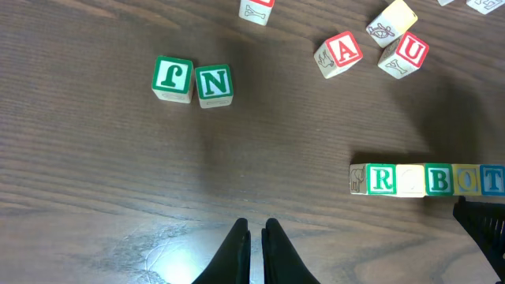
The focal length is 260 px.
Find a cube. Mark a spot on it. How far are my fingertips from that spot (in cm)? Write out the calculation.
Where the fingertips would meet: at (251, 233), depth ≈ 9.5 cm
Cube: at (215, 86), depth ≈ 21.7 cm
Ahead = object depth − fingertip depth = 21.7 − 9.5 = 12.2 cm
Right of the fingertips ≈ -3.2 cm
Down from the fingertips ≈ -8.1 cm
Distance = √(ahead² + right² + down²) = √(12.2² + (-3.2)² + (-8.1)²) = 15.0 cm
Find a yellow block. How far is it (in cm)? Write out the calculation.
Position in the image: (465, 173)
Edges: (465, 164), (468, 194)
Size in the image = √((468 − 465)² + (194 − 164)²) = 30 px
Real size ≈ 2.9 cm
Distance = focal length × real size ÷ size in the image = 260 × 2.9 ÷ 30 = 25.1 cm
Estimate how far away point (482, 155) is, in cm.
28.5
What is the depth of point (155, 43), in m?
0.244
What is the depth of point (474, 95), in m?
0.292
